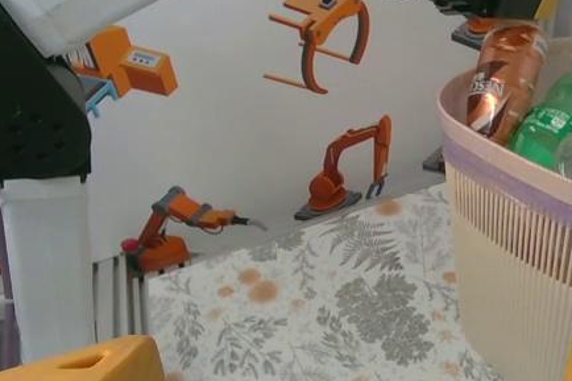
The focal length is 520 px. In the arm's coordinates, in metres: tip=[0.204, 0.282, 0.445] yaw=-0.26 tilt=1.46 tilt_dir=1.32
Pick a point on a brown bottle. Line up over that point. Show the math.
Brown bottle: pixel (498, 81)
Going straight down, the gripper lands: below the picture
Error right in the picture ~ 0.110 m
Error up in the picture ~ 0.364 m
Picture right, in the arm's axes = (cos(yaw), sin(yaw)) = (cos(-0.26), sin(-0.26)) = (0.966, -0.257)
Picture up, in the arm's axes = (-sin(yaw), cos(yaw)) = (0.257, 0.966)
Move = error right * picture right + error up * picture up = 0.110 * (0.966, -0.257) + 0.364 * (0.257, 0.966) = (0.200, 0.323) m
Goal = tip + move = (0.204, 0.282) + (0.200, 0.323) = (0.404, 0.605) m
Length of the move = sqrt(0.200**2 + 0.323**2) = 0.380 m
Lined up before moving (within 0.02 m)? 0.380 >= 0.02, so no
